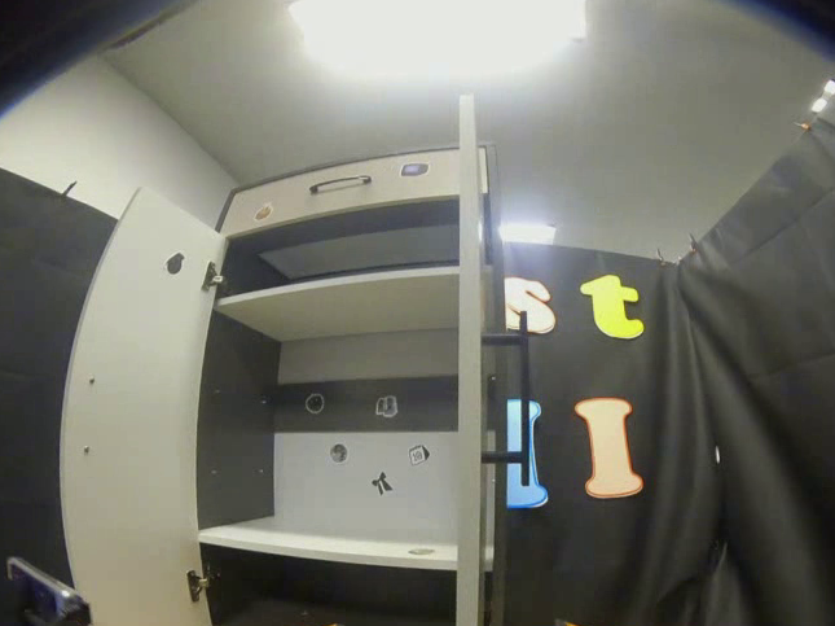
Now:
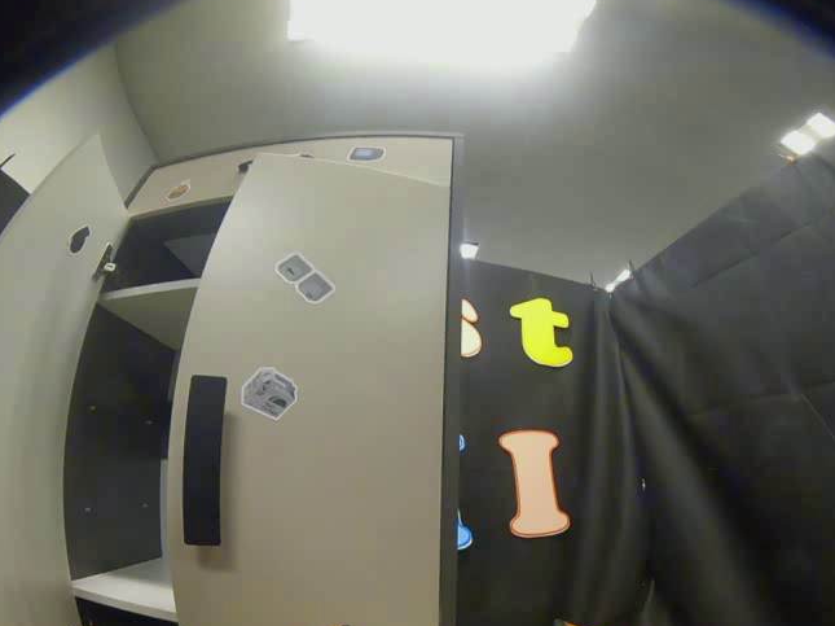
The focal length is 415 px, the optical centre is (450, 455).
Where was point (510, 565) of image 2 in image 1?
[584, 525]
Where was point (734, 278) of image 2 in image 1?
[778, 246]
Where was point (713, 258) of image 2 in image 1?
[760, 229]
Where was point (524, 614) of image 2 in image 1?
[597, 572]
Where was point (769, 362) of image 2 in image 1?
[814, 323]
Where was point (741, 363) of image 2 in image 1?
[791, 327]
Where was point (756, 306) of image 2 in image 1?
[798, 271]
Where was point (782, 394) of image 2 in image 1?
[827, 353]
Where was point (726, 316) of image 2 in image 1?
[776, 284]
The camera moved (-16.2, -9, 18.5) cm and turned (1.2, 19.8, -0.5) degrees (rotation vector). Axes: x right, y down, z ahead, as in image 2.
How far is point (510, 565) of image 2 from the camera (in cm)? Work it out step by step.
Same point in image 1: (584, 525)
Lens distortion: too large to triangulate
Depth by eye ≈ 96.3 cm
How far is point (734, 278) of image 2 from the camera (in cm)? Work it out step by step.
Same point in image 1: (778, 246)
Lens distortion: too large to triangulate
Depth by eye ≈ 85.4 cm
